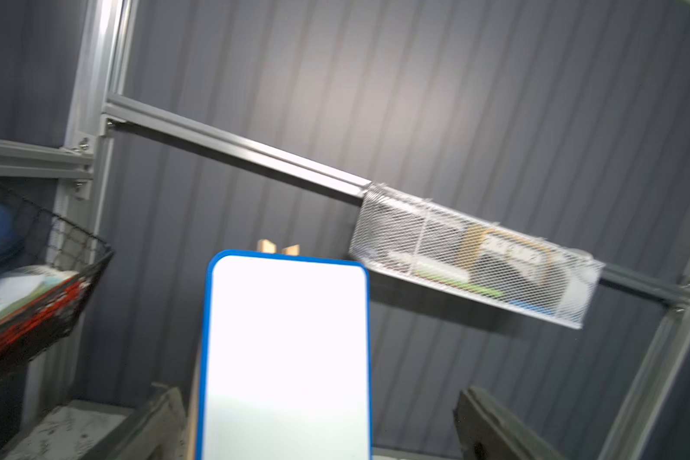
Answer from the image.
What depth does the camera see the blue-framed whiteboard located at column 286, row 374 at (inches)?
That's 11.5 inches.
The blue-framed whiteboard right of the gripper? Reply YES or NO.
NO.
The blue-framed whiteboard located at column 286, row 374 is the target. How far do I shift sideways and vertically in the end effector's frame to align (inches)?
Go 1.1 inches left and 6.3 inches down.
